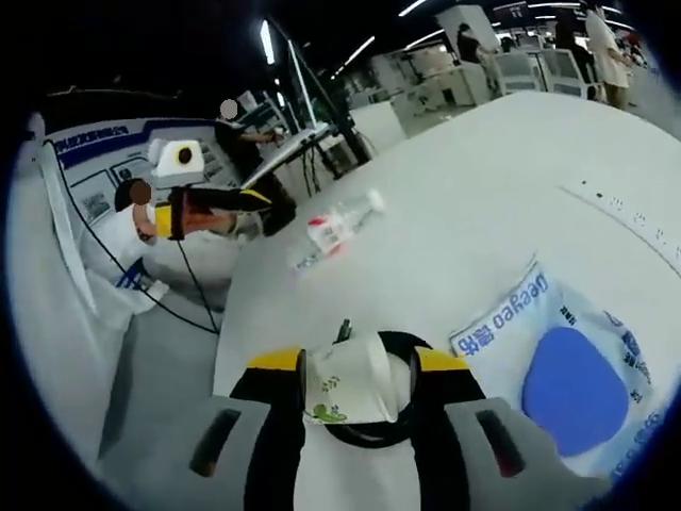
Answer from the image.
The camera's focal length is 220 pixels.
Query: How far is pixel x=299, y=262 from pixel x=397, y=289, in m?
Result: 0.162 metres
Query: How far is pixel x=358, y=179 from me, looking through this camera, in m?
Result: 0.513 metres
Query: distance from camera to pixel x=186, y=187, in m?
Result: 0.245 metres
Query: Depth estimate for pixel x=445, y=270, please. (in m)
Result: 0.214 metres
Query: What distance separates pixel x=299, y=262 from the camera, in m?
Result: 0.330 metres
Query: Tell me the distance from the viewpoint to pixel x=397, y=289. (in m)
Result: 0.230 metres
